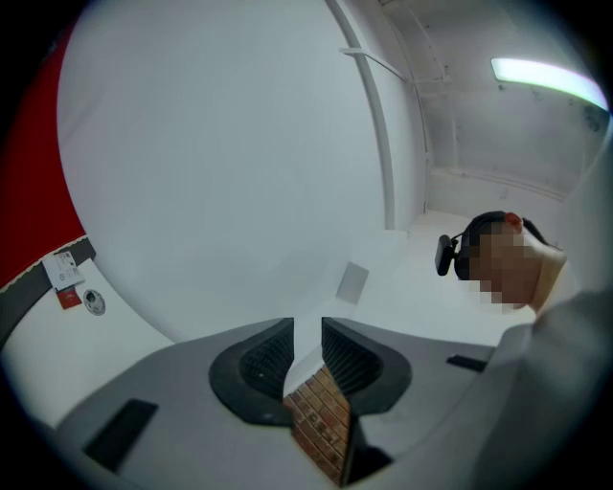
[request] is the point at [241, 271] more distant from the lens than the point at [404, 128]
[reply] no
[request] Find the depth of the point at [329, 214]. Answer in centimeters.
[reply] 66.9 cm
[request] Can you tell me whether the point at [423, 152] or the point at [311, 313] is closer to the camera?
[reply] the point at [311, 313]
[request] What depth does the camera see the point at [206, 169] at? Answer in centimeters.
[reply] 34.5 cm
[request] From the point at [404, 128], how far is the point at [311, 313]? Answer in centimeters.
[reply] 147.3 cm
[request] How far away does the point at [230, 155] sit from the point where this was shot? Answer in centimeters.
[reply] 37.1 cm
